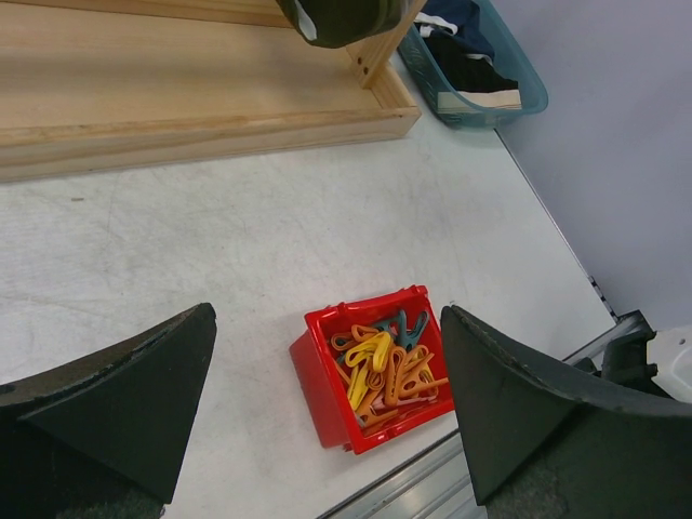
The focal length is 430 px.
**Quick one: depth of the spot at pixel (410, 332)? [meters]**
0.457 m

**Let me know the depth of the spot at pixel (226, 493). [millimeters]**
342 mm

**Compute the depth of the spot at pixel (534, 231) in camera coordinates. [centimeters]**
71.7 cm

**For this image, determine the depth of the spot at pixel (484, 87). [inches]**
29.3 in

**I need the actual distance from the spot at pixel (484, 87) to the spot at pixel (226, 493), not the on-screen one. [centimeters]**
72.7 cm

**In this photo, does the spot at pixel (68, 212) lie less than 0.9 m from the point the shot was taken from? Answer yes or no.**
yes

